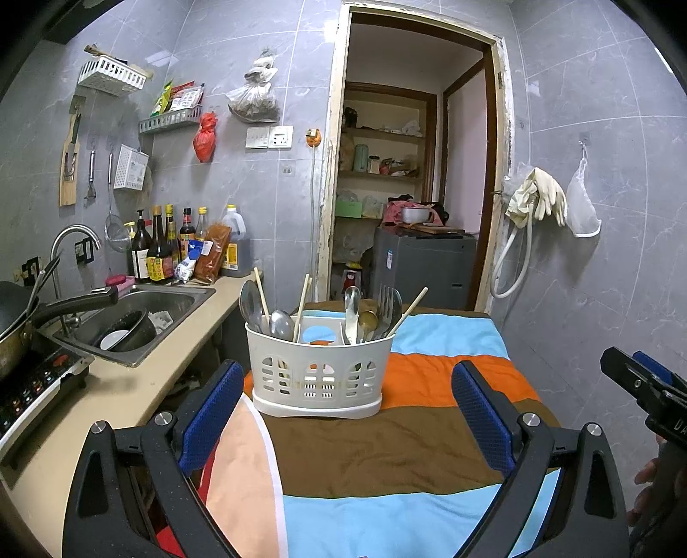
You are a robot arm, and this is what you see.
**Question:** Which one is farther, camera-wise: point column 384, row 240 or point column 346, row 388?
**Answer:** Point column 384, row 240

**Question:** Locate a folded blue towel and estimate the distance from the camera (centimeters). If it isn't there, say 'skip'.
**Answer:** skip

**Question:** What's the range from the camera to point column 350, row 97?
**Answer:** 186.7 centimetres

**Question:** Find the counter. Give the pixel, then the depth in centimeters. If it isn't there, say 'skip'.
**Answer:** column 142, row 386, 31.7 centimetres

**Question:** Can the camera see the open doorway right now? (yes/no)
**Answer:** Yes

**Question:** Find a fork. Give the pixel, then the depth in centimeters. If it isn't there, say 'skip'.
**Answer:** column 386, row 307, 34.1 centimetres

